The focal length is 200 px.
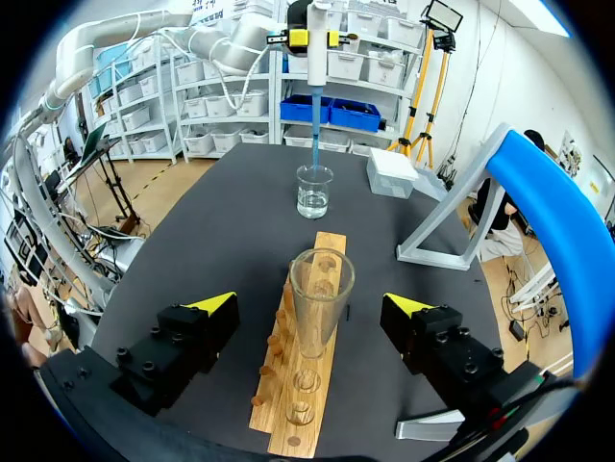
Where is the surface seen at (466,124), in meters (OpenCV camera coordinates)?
(1.844, -1.187, 1.658)

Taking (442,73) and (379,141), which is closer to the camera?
(442,73)

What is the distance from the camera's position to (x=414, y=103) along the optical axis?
1234 millimetres

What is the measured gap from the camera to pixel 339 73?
1.229 meters

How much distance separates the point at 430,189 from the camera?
455mm

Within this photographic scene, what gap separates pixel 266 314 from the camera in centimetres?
24.6

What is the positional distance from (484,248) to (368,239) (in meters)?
1.551

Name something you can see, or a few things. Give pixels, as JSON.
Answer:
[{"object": "clear glass test tube", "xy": [322, 299]}]

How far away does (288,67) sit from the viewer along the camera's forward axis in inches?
52.01

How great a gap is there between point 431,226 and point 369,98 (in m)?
2.090

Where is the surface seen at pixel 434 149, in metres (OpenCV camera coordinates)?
(1.482, -0.899, 1.989)

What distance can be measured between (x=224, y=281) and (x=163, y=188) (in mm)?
2071

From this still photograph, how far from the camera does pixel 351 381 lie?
0.185 meters

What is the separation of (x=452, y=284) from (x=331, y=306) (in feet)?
1.109

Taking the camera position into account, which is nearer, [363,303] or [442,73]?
[363,303]

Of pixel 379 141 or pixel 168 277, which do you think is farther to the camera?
pixel 379 141

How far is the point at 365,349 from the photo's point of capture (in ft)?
0.707

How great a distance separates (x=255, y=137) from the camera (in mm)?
1784
